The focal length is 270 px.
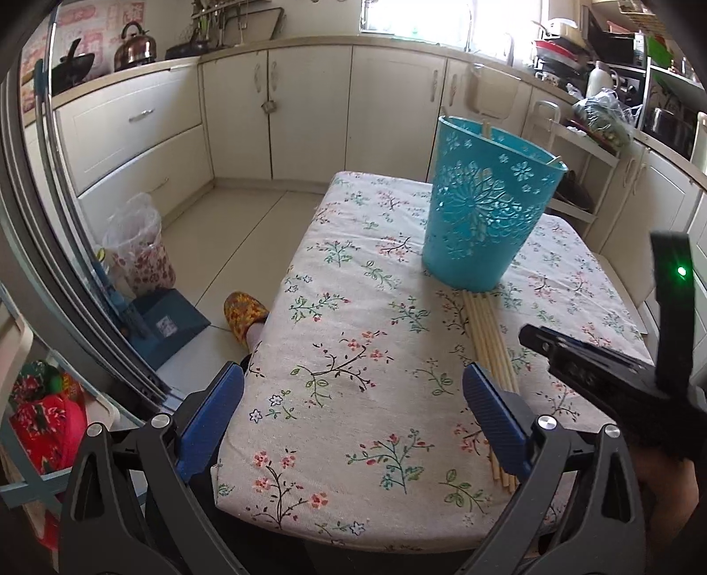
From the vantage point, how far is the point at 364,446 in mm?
160

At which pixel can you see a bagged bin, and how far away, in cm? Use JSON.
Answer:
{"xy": [137, 248], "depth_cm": 62.1}

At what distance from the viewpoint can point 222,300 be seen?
0.814 meters

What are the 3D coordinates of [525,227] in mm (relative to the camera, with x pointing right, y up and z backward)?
(160, 56, -210)

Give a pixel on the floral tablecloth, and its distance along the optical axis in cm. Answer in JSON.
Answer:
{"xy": [354, 336], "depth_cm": 22.7}

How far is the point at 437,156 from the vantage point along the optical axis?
0.754 feet

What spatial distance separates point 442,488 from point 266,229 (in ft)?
3.646

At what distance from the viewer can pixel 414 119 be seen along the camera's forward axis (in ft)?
3.115

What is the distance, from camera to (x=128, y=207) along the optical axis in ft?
1.964

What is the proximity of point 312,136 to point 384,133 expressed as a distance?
0.321m

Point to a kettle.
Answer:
[135,44]

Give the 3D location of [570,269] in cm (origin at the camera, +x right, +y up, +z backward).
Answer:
(34.9, 2.9, -32.9)

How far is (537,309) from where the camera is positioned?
266 mm

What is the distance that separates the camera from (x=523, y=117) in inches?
31.51

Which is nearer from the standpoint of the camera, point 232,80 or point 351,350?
point 351,350

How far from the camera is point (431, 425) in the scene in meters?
0.173

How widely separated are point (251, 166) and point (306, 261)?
1205mm

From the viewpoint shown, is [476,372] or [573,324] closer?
[476,372]

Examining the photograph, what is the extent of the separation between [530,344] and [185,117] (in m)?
1.464

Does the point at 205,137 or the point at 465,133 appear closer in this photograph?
the point at 465,133

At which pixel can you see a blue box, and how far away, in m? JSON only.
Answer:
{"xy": [164, 323], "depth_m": 0.701}

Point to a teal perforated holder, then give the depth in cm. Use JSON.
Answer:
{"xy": [486, 208], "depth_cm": 20.4}
